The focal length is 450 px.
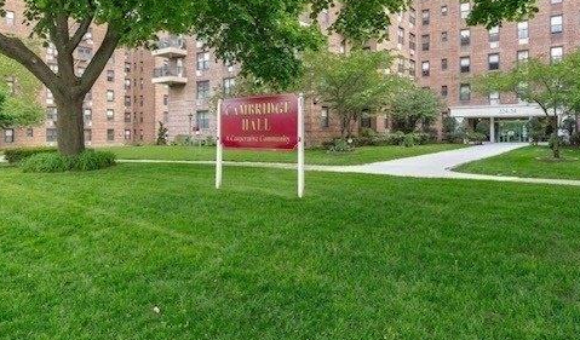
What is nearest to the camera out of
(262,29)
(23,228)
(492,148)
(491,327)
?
(491,327)

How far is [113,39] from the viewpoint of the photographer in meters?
13.6

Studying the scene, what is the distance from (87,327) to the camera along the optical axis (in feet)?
11.8

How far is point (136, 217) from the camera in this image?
7.04m

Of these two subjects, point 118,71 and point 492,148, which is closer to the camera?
point 492,148

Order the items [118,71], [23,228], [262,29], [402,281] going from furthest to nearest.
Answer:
[118,71]
[262,29]
[23,228]
[402,281]

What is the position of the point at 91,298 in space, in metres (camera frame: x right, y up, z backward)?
(-1.79, -1.15, -4.14)

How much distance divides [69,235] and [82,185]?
13.9 feet

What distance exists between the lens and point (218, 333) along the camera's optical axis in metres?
3.42

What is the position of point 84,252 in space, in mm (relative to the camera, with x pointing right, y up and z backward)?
(-2446, -976, -5443)

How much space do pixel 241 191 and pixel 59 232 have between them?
346cm

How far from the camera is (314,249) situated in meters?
5.19

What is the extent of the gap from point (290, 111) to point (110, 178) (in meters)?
5.55

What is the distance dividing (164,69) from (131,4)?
36.0m

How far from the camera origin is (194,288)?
14.1ft

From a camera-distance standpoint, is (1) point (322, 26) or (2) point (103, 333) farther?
(1) point (322, 26)

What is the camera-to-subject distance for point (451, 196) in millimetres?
8241

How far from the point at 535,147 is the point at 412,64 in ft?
64.1

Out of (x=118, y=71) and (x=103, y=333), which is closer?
(x=103, y=333)

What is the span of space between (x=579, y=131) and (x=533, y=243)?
35639 mm

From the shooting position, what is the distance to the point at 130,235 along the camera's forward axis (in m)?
6.04

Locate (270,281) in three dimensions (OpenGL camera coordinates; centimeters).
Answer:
(-18, -107, -434)

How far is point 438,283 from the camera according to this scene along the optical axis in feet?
13.5
